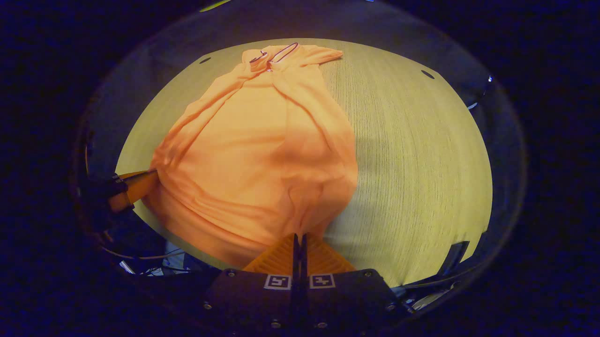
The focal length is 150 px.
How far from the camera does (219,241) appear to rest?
0.443ft

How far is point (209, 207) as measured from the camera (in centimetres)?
14.5

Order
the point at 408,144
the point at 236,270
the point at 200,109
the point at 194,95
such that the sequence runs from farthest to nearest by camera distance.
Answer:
the point at 194,95 → the point at 200,109 → the point at 408,144 → the point at 236,270

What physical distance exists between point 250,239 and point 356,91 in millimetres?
281

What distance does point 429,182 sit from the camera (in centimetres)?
14.2

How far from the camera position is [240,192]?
0.152 metres

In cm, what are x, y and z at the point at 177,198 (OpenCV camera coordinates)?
(-16.6, 4.0, 15.0)

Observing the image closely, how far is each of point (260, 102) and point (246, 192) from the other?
15.0 centimetres

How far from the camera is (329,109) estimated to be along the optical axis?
0.174 m

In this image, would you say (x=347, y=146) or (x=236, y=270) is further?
(x=347, y=146)

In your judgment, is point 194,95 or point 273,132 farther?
point 194,95

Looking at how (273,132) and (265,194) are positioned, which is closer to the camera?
(265,194)

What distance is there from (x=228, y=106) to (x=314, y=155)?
0.166 metres

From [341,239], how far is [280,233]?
63 mm

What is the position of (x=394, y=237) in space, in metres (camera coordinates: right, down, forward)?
(0.105, 0.081, 0.128)

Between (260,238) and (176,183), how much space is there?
14.4cm

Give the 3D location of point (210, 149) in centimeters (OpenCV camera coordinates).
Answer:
(-11.9, -3.5, 17.1)

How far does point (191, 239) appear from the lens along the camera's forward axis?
138 mm

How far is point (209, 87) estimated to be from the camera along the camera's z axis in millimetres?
213

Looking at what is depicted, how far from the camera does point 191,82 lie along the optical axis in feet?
0.896

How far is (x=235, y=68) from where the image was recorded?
24.0cm

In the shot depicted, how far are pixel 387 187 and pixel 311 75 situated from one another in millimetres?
228

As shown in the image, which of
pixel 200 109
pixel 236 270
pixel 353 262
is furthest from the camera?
pixel 200 109
